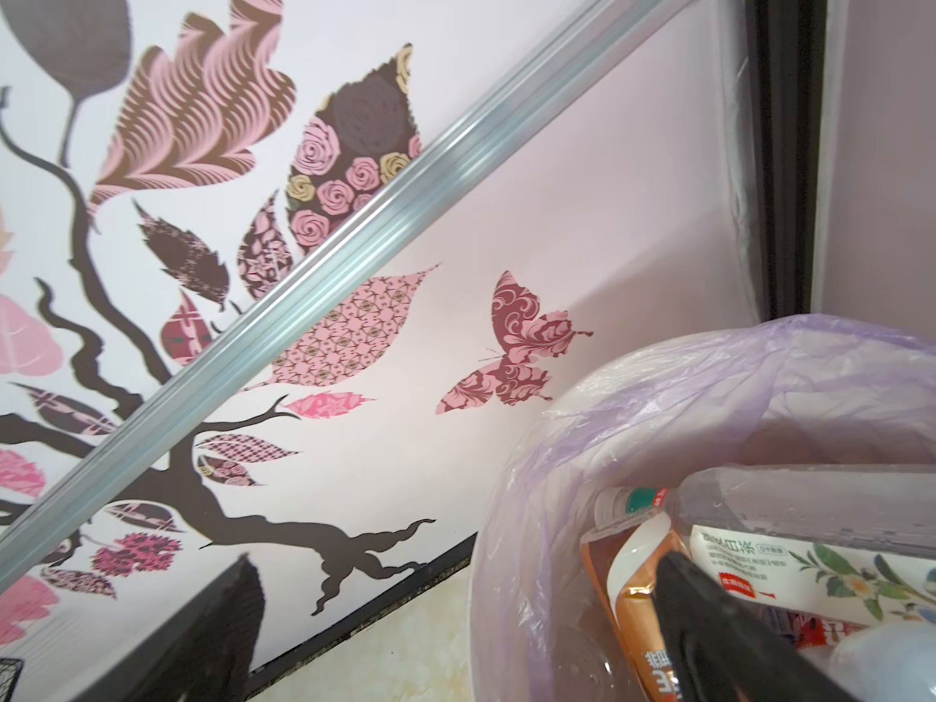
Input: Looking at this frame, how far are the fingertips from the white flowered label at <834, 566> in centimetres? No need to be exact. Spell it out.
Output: Twenty centimetres
